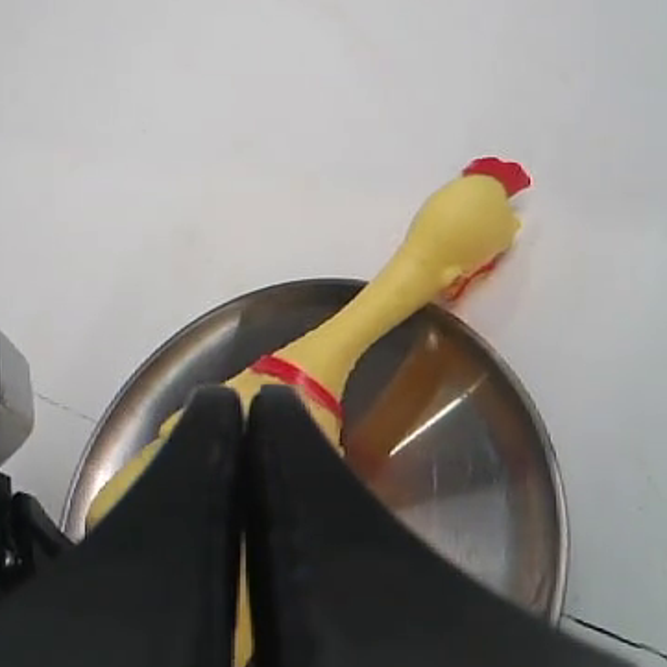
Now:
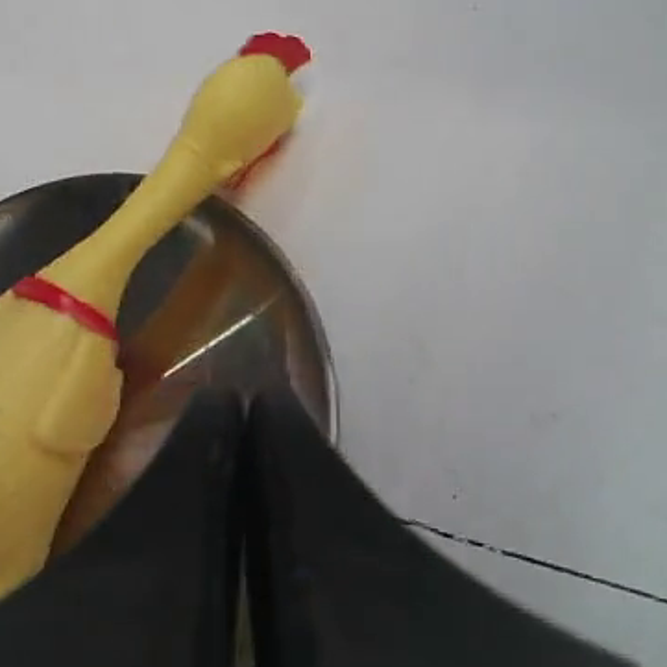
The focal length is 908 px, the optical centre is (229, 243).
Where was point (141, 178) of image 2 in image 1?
[364, 283]
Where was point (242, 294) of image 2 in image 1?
[458, 391]
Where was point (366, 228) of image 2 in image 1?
[581, 337]
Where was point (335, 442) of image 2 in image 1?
[552, 540]
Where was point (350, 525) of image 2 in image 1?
on the gripper
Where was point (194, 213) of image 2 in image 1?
[414, 316]
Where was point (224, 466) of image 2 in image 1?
on the gripper
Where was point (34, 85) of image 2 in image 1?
[264, 185]
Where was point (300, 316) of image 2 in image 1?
[517, 418]
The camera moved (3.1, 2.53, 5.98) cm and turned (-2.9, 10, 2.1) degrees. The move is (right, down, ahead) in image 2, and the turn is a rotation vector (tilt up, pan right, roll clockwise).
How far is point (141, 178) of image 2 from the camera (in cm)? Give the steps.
Same point in image 1: (364, 283)
Lens distortion: small
With the camera's turn undone = (364, 283) rotated by (2.9, -10, -2.1) degrees = (205, 235)
Disparity in x = 205 − 141 = 64 px
Pixels from centre = 205 − 229 = -24 px
Depth = (focal length × move right − pixels from centre × move ahead) / disparity = (908 × 3.1 − (-24) × 5.98) / 64 = (2814.8 − (-143.52)) / 64 = 2958.32 / 64 = 46.2 cm
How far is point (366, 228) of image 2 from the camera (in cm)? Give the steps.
Same point in image 1: (581, 337)
Lens distortion: small
With the camera's turn undone = (581, 337) rotated by (2.9, -10, -2.1) degrees = (410, 278)
Disparity in y = 278 − 228 = 50 px
Pixels from centre = 278 − 243 = 35 px
Depth = (focal length × move down − pixels from centre × move ahead) / disparity = (908 × 2.53 − 35 × 5.98) / 50 = (2297.24 − 209.3) / 50 = 2087.94 / 50 = 41.8 cm
